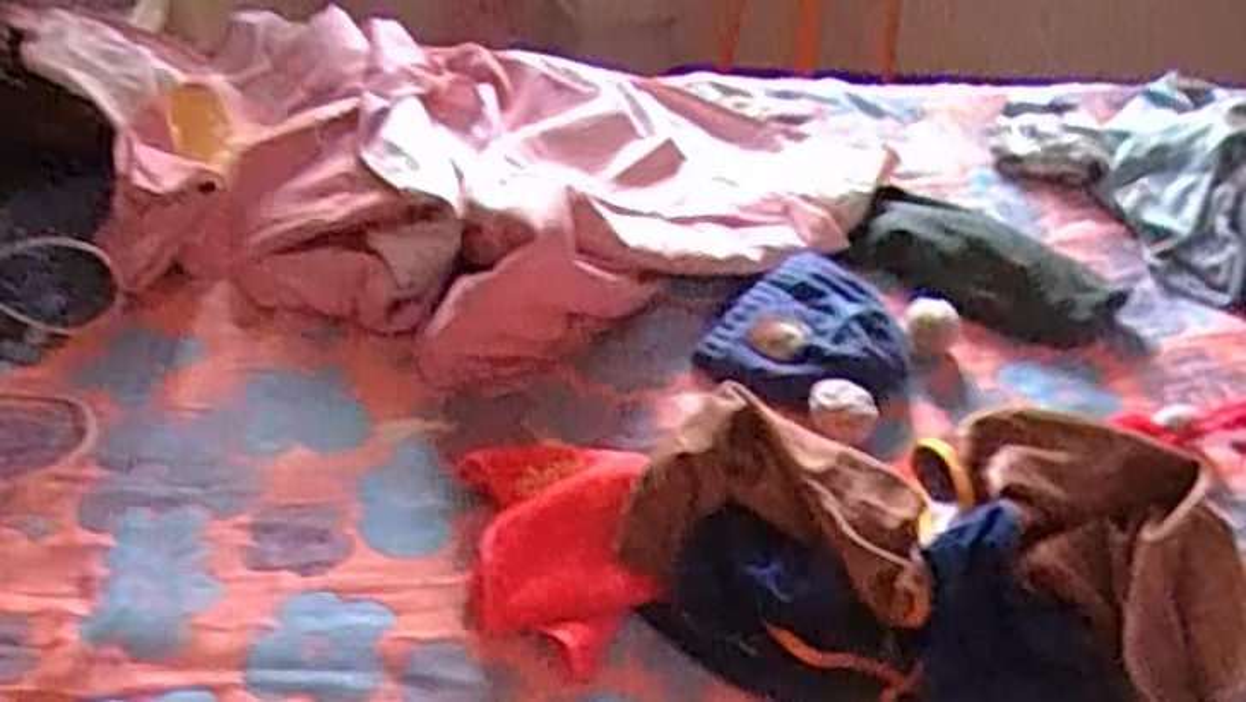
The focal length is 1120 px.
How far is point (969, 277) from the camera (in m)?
0.954
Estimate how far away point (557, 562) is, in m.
0.696
